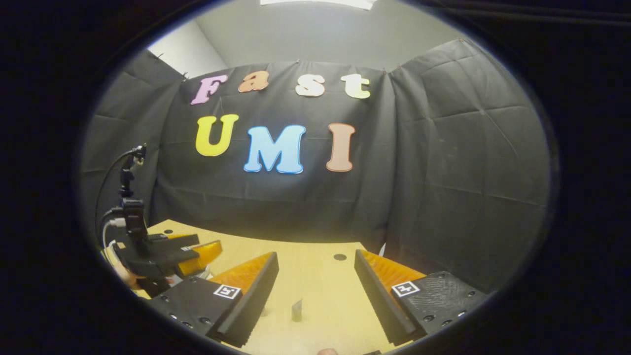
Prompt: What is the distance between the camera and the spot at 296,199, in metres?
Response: approximately 0.889 m

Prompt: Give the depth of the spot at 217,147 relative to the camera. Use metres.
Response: approximately 0.839 m

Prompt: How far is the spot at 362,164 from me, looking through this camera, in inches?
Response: approximately 35.2 in

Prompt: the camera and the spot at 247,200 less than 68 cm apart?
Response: nope

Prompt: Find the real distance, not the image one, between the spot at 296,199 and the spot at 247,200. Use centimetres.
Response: approximately 28.0 cm

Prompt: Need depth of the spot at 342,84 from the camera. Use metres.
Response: approximately 0.833 m

